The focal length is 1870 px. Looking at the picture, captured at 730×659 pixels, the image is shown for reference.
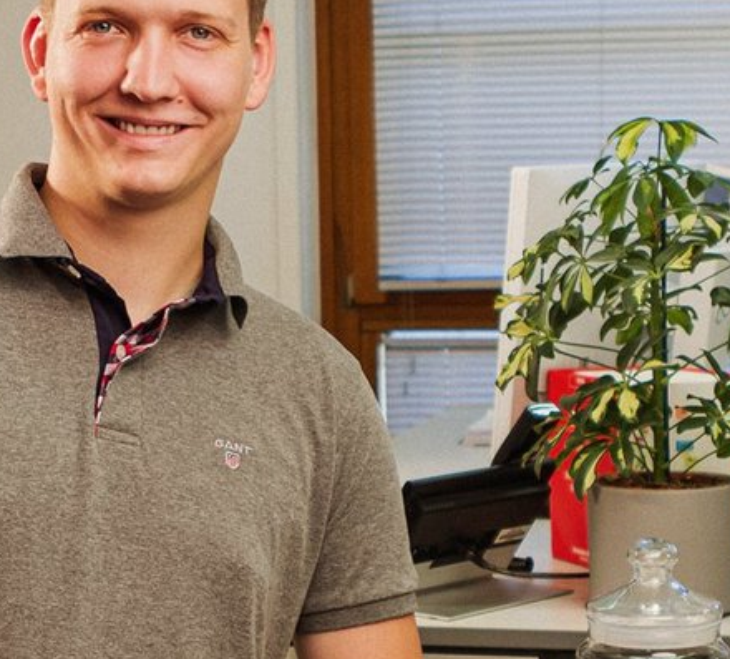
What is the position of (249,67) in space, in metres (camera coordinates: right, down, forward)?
(-0.09, -0.21, 1.52)

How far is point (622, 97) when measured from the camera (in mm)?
4774

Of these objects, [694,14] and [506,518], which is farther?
[694,14]

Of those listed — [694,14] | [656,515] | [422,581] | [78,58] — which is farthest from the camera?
[694,14]

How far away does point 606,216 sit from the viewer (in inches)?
81.5

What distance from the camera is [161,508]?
4.50ft

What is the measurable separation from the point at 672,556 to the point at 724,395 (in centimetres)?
44

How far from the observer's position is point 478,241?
15.8 feet

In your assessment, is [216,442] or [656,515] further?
[656,515]

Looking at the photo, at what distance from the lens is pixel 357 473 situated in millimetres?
1561

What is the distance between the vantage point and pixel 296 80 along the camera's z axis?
4645 mm

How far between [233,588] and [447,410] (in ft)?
11.4

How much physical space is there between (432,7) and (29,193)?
3.45m

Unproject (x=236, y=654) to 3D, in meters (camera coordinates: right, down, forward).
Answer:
(-0.10, 0.25, 1.40)

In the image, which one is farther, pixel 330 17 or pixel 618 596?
pixel 330 17

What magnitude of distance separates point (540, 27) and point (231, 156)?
2.77ft

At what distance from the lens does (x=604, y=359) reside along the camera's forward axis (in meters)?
2.98

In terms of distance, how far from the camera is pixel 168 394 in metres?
1.44

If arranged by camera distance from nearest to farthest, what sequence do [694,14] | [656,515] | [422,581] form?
[656,515]
[422,581]
[694,14]

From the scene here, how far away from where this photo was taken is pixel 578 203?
3176 mm

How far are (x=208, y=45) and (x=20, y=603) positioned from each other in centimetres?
46

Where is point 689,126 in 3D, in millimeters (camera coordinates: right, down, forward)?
(356, -222, 2108)

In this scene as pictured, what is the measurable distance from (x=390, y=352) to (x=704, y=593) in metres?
2.68
